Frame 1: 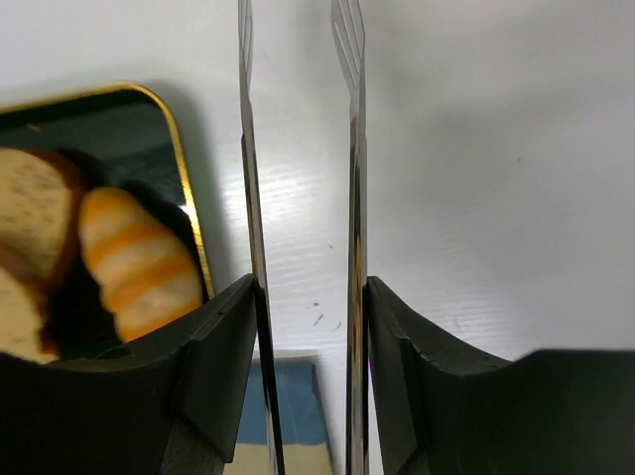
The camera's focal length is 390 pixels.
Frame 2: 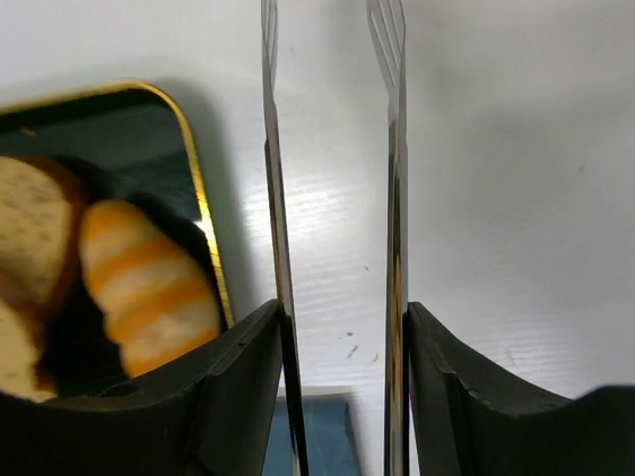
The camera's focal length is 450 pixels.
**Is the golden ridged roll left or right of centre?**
Left

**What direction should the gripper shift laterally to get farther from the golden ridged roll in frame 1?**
Right

